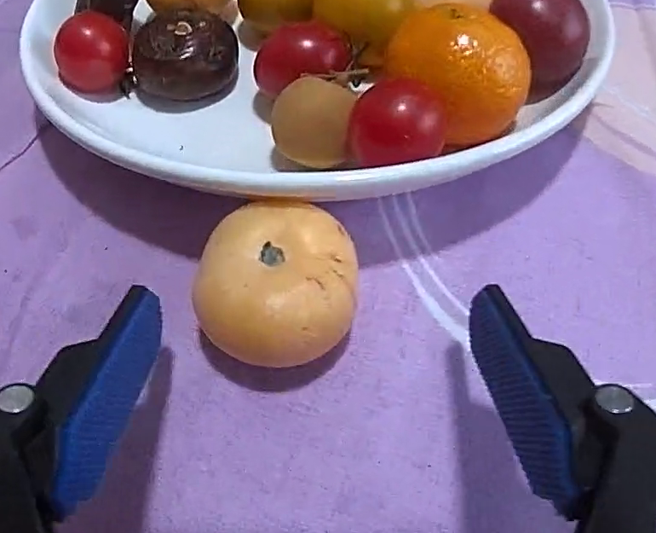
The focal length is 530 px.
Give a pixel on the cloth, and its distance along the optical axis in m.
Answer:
[365,496], 0.123 m

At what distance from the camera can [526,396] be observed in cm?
8.7

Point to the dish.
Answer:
[204, 155]

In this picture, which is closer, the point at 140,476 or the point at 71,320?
the point at 140,476

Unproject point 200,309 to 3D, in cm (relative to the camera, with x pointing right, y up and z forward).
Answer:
(-3.1, -1.1, 12.6)

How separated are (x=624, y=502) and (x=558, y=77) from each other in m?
0.152

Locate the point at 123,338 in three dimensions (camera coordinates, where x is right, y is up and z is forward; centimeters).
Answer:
(-3.9, -1.5, 9.6)

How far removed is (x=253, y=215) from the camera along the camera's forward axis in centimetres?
13.2

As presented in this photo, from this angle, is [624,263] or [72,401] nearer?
[72,401]

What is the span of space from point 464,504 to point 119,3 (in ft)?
0.688

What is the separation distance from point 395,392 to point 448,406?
15mm

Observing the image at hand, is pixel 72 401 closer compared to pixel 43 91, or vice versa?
pixel 72 401

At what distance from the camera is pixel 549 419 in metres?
0.076

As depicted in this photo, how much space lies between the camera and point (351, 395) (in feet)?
0.452

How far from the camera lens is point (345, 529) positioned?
0.119 m

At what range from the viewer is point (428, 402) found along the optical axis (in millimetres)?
136

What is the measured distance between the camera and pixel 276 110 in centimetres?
15.4

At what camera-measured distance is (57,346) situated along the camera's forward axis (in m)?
0.142

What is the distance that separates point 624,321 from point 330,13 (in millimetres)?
143

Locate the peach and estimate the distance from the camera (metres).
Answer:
[276, 283], 0.124 metres
